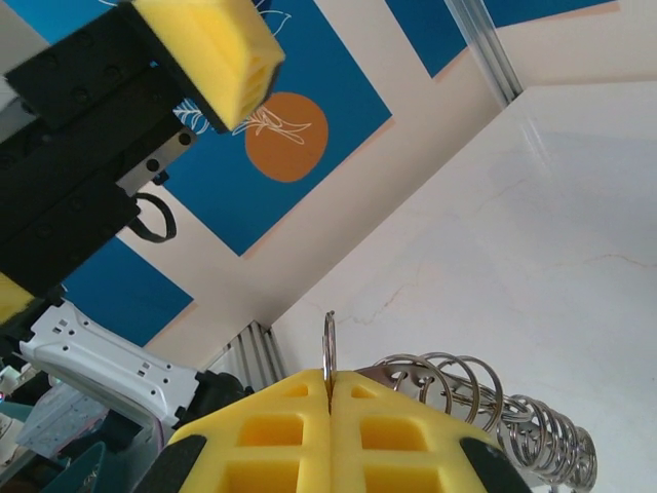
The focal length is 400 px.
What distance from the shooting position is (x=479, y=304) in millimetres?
507

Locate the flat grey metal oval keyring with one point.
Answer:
(329, 341)

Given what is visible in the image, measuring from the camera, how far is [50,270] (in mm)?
162

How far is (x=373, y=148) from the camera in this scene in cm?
80.9

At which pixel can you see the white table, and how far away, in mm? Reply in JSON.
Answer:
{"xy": [534, 205], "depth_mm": 564}

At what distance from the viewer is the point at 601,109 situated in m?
0.612

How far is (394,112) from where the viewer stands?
0.800 m

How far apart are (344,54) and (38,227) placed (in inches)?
27.05

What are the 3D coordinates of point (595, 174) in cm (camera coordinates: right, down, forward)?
(35.8, -9.6, 53.1)

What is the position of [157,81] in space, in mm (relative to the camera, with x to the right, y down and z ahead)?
(-74, -72, 175)

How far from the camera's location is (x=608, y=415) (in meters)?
0.338

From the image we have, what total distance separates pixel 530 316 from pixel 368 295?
271 mm

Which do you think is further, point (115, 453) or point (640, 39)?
point (115, 453)

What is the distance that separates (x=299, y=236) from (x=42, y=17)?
53.3cm

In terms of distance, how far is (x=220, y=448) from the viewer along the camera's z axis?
0.199 feet

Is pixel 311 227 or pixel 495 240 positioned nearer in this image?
pixel 495 240

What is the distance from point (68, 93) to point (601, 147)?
636 millimetres

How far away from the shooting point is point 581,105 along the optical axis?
0.650 meters
